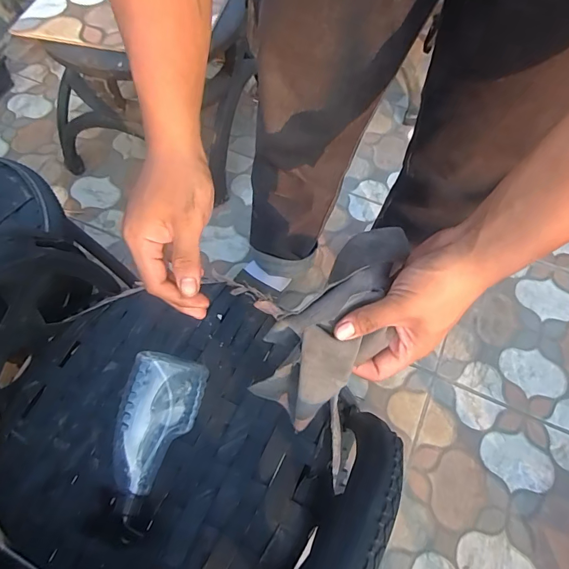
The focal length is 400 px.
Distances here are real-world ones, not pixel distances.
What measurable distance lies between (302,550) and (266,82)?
0.570 m

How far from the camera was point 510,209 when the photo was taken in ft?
0.986

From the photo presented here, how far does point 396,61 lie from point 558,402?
2.571 ft

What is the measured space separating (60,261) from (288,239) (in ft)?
1.317

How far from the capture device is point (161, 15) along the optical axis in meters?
0.306

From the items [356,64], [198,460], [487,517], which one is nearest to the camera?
[356,64]

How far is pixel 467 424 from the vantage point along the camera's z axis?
0.843 meters

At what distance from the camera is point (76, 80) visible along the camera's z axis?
3.182ft

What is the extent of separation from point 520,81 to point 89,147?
113.7cm

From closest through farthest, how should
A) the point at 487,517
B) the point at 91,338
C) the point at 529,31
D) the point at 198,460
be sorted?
the point at 529,31, the point at 198,460, the point at 91,338, the point at 487,517

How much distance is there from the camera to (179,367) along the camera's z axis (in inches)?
20.78

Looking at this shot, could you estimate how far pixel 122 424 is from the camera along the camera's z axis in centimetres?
47.9

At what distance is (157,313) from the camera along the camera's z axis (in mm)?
601

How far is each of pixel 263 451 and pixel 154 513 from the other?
0.152m

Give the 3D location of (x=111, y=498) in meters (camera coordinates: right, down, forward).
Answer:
(-0.217, 0.268, 0.507)

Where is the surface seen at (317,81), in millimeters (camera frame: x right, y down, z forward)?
(41, -249, 498)

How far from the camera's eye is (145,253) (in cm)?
33.2

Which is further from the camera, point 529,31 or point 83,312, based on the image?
point 83,312

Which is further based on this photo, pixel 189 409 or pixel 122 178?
pixel 122 178

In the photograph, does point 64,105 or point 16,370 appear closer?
point 16,370

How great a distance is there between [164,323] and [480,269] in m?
0.437

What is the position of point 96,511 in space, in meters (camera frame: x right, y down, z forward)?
(-0.232, 0.280, 0.500)

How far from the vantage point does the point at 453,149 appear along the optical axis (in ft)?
1.658
